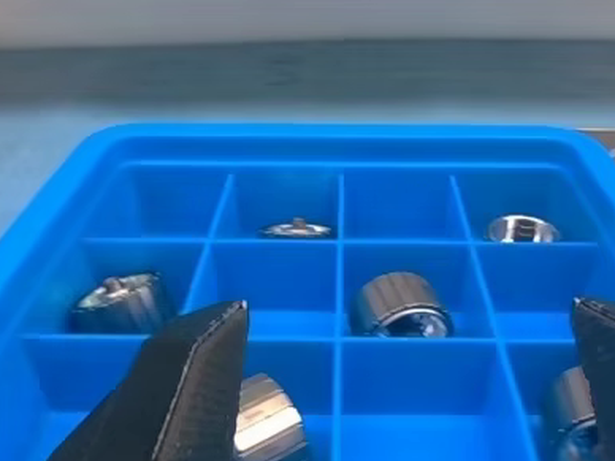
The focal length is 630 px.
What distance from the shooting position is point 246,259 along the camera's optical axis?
25.1 cm

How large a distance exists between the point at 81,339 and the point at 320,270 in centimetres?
9.4

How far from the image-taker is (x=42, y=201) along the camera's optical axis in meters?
0.243

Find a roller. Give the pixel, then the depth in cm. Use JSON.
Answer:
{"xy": [267, 430], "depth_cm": 17.0}

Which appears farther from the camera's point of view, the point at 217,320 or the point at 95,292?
the point at 95,292

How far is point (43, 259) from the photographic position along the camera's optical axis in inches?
8.58

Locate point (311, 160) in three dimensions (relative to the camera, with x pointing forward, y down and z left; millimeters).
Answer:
(289, -32, -2)

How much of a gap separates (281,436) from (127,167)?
6.40 inches

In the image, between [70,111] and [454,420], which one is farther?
[70,111]

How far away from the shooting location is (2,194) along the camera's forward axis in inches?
14.45

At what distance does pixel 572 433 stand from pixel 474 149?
143 mm

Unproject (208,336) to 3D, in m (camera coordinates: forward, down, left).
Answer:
(0.083, 0.014, 0.013)

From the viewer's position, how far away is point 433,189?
28.4 centimetres

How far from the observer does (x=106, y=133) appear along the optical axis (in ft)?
0.955

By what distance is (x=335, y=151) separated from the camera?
285 mm

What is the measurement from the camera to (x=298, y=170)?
0.287 m

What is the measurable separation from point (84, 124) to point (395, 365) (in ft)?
1.095

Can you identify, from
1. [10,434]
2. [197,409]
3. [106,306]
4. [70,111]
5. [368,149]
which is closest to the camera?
[197,409]
